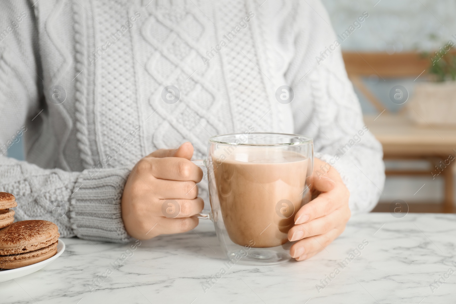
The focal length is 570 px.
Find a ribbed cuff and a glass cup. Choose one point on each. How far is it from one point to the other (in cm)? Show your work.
Ribbed cuff: pixel (99, 205), depth ≈ 53.2 cm
Glass cup: pixel (256, 193), depth ≈ 46.0 cm
Gap across the image ≈ 14.5 cm
Depth gap = 53.2 − 46.0 = 7.2 cm
Straight-line distance = √(gap across the image² + depth gap²) = √(14.5² + 7.2²) = 16.2 cm
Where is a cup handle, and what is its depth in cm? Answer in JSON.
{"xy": [203, 213], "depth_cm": 52.0}
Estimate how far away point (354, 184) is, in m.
0.60
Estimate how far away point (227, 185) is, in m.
0.47
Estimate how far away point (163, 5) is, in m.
0.65
